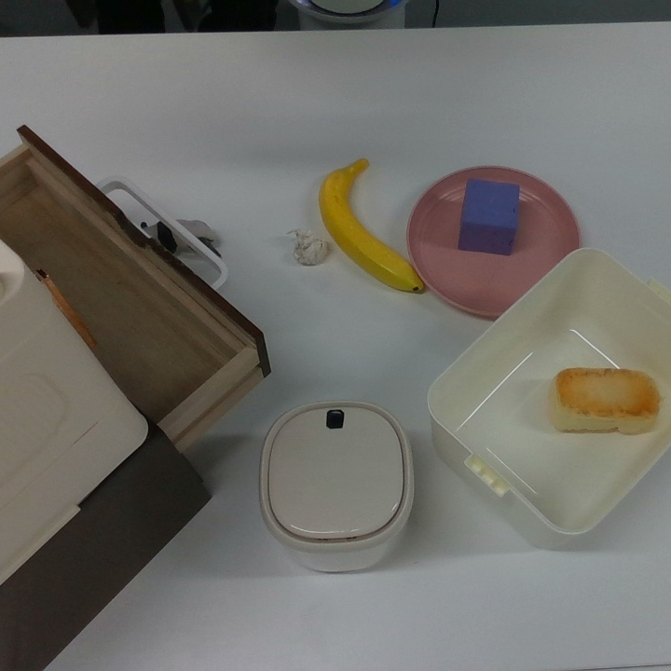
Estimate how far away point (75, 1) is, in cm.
63.3
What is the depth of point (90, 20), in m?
0.652
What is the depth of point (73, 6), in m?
0.634
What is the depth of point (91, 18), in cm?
65.4
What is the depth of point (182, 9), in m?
0.609
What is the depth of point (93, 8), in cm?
65.4
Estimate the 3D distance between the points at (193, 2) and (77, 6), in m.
0.100
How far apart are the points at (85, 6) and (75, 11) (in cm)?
1.1
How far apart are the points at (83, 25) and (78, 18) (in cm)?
0.7
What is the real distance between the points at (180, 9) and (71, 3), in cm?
9.2
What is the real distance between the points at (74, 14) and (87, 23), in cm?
1.2
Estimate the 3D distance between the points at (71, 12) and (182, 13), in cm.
10.2
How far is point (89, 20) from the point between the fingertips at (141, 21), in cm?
4.3
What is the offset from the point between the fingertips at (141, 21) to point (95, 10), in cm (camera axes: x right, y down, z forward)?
-4.0, -1.3, 1.2
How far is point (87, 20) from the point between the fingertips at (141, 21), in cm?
4.4
